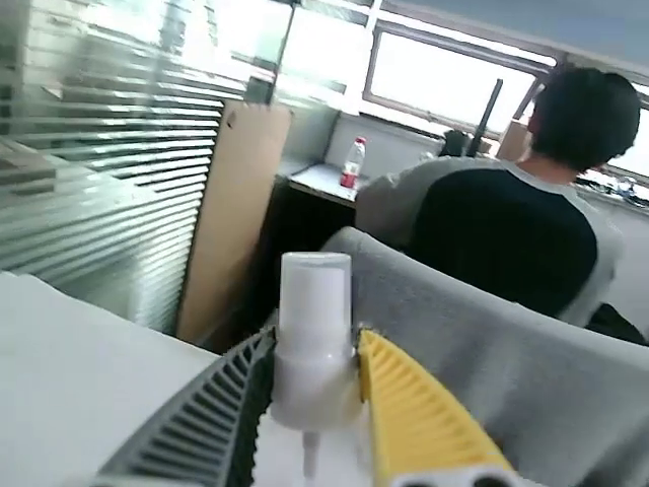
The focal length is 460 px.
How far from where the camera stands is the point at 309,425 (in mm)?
118

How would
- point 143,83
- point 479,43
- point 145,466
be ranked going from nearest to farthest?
point 145,466 < point 143,83 < point 479,43

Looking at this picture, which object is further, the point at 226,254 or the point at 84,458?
the point at 226,254

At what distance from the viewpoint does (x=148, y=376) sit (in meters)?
0.505

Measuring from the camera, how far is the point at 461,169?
806 mm

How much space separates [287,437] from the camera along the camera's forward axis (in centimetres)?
46.8

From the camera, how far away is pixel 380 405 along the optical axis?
0.094 meters

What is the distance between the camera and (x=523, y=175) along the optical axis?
2.575ft

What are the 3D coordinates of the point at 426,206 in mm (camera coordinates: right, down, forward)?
(177, -68, 812)

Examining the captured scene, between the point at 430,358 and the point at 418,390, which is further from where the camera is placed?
the point at 430,358

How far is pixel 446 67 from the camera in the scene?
2.275 metres

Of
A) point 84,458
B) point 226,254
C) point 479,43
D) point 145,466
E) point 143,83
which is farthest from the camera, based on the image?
point 479,43

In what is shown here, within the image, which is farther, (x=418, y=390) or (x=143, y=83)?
(x=143, y=83)

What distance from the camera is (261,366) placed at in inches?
4.36

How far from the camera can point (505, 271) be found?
0.781m

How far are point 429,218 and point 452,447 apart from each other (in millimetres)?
751

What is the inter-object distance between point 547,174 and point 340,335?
2.594ft

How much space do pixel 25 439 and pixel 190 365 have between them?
17.5cm

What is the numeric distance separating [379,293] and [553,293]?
0.400 meters

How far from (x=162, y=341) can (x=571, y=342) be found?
471 millimetres

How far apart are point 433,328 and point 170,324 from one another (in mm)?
917

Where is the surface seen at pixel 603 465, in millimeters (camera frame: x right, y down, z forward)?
(321, 255, 529)

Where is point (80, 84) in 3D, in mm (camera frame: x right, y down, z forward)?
(-410, -266, 765)
